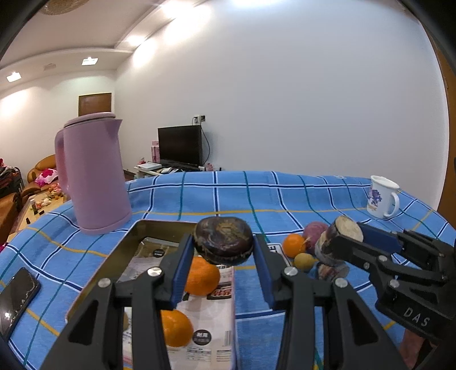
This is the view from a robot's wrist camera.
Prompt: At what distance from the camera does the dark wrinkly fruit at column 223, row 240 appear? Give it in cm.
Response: About 10.6 centimetres from the camera.

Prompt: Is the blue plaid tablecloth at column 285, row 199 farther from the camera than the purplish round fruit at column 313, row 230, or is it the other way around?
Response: The blue plaid tablecloth is deeper.

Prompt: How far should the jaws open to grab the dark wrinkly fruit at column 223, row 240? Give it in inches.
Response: Around 1.5 inches across.

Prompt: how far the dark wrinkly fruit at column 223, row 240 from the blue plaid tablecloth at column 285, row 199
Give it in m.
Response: Straight line: 0.336 metres.

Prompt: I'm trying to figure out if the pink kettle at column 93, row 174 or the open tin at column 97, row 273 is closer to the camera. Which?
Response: It's the open tin.

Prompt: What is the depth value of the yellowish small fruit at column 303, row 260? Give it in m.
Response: Somewhere near 0.204 metres.

